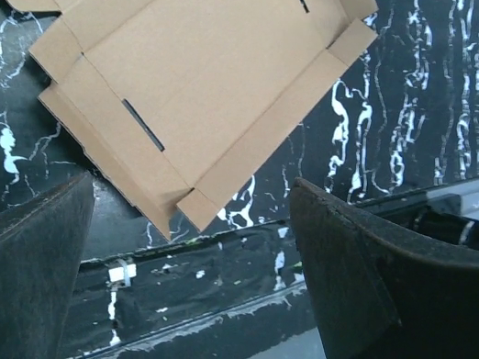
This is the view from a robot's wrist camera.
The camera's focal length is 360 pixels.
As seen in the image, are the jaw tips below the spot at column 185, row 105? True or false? True.
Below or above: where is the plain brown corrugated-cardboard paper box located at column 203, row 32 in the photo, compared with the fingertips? Above.
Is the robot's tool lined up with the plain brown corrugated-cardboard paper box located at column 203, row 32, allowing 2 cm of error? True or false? False.
